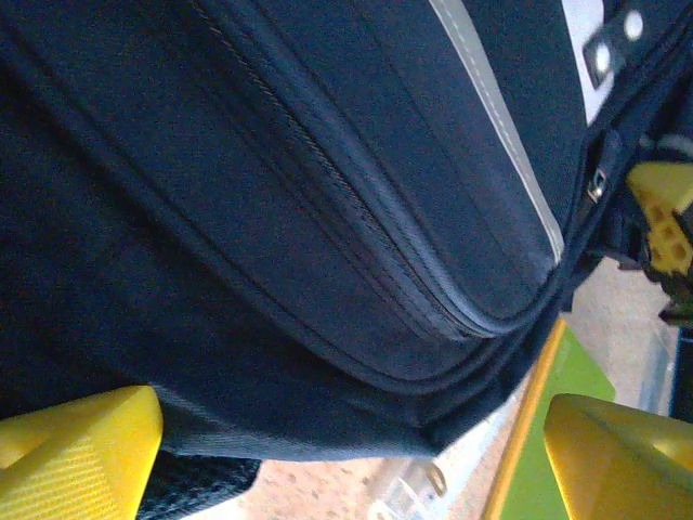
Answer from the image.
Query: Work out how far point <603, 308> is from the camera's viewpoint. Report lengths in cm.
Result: 39.0 centimetres
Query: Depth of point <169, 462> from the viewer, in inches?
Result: 4.4 inches
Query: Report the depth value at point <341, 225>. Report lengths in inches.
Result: 4.2 inches
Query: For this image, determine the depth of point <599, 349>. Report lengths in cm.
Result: 39.0 centimetres
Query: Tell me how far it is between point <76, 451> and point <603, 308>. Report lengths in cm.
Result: 43.0 centimetres
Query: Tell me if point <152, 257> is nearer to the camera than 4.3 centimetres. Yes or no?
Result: No
